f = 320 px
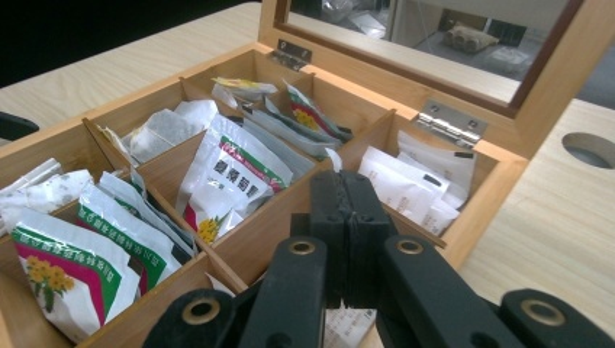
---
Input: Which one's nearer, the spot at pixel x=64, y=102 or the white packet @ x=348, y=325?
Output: white packet @ x=348, y=325
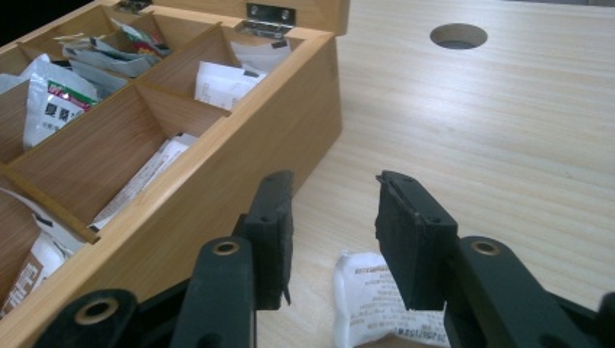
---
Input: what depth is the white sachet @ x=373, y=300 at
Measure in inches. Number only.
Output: 5.5
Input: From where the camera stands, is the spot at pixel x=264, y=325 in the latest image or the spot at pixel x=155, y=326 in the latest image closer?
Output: spot at pixel x=155, y=326 in the latest image
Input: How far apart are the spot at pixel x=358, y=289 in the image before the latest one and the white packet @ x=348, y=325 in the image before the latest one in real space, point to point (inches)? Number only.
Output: 2.5
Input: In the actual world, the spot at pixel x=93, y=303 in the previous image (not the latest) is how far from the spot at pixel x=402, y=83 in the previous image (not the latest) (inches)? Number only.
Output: 8.0
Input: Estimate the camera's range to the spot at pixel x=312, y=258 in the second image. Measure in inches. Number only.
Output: 6.7
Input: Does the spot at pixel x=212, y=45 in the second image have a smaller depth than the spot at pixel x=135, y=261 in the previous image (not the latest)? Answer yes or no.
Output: No.
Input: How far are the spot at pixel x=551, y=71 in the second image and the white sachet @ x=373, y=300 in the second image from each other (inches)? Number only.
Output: 9.3
